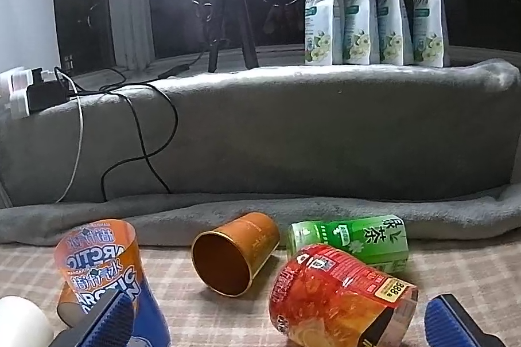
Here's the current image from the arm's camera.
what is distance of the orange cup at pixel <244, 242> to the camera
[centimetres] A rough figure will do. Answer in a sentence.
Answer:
The orange cup at pixel <244, 242> appears at a camera distance of 34 cm.
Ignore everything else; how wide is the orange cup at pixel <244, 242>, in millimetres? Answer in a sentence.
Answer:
The estimated width of the orange cup at pixel <244, 242> is 67 mm.
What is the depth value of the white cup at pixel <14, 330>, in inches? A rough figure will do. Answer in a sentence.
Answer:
Relative to the camera, the white cup at pixel <14, 330> sits at a depth of 9 in.
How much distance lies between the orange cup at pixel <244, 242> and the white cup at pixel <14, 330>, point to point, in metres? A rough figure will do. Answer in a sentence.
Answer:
As the crow flies, the orange cup at pixel <244, 242> to the white cup at pixel <14, 330> is 0.23 m.
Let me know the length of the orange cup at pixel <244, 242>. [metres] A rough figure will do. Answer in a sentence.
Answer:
At its longest, the orange cup at pixel <244, 242> measures roughly 0.10 m.
